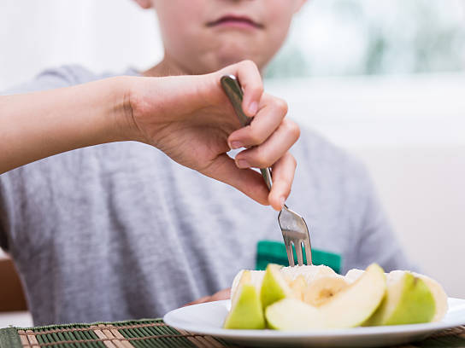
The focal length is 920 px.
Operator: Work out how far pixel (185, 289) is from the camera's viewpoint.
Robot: 100.9 centimetres.
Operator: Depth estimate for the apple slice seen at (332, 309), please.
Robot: 54.8 centimetres.
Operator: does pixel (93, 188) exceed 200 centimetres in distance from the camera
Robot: Nope.
